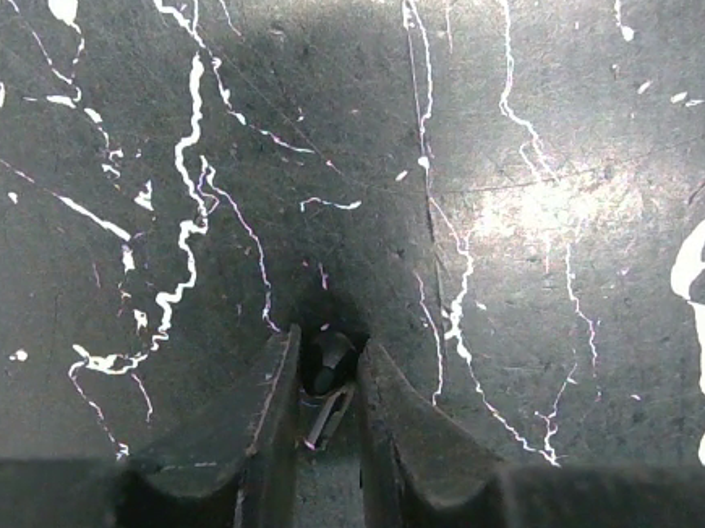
Question: What's the distance to the bench seen at (608, 117) from the camera position?
Answer: 13.4 centimetres

Question: i need the depth for the spot at pixel (589, 366)
Answer: 15.3 centimetres

Question: Please give distance of the spot at pixel (355, 363) from the bench seen at (608, 117).
Answer: 7.7 centimetres

Question: Can you tell how far the spot at pixel (268, 127) is from the camera?
Answer: 13.4 centimetres

Question: Straight-line distance, the spot at pixel (589, 366) to the spot at pixel (268, 127)?
Answer: 9.4 centimetres

Question: hey which is further back, the spot at pixel (561, 441) or the spot at pixel (44, 196)
Answer: the spot at pixel (561, 441)

